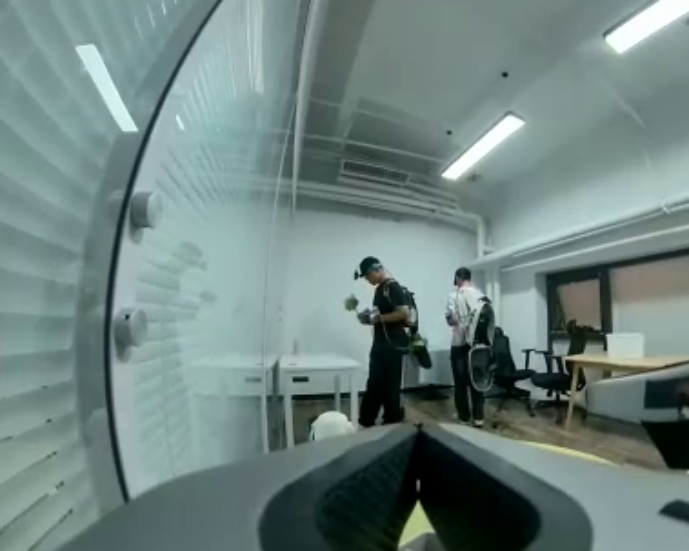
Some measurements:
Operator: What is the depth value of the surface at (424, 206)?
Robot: 11.7 feet
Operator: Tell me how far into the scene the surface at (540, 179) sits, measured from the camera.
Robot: 9.4 feet
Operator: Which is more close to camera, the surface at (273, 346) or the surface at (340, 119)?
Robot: the surface at (273, 346)
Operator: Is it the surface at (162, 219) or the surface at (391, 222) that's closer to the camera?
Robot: the surface at (162, 219)
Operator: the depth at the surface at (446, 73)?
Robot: 6.9 feet
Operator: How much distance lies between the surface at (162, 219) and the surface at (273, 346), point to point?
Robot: 5.4 feet
